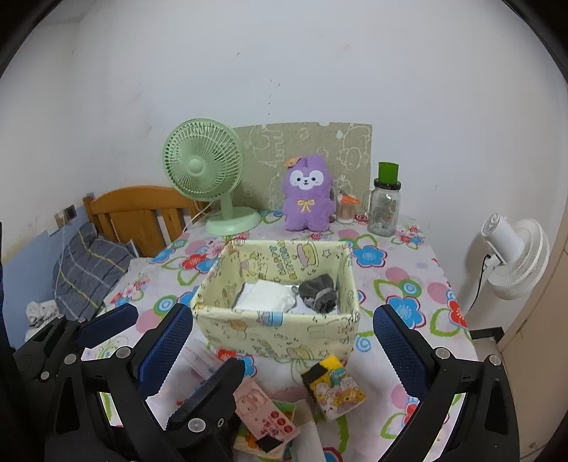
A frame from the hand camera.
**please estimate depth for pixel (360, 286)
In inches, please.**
About 15.1 in.

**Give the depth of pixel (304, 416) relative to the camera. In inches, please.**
About 7.3 in from the camera.

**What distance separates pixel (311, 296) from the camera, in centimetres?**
About 32.1 cm.

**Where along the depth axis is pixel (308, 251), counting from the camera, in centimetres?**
Estimated at 34.5 cm.

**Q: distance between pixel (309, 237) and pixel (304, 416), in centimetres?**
Looks like 42.7 cm.

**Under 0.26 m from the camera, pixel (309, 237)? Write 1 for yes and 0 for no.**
0

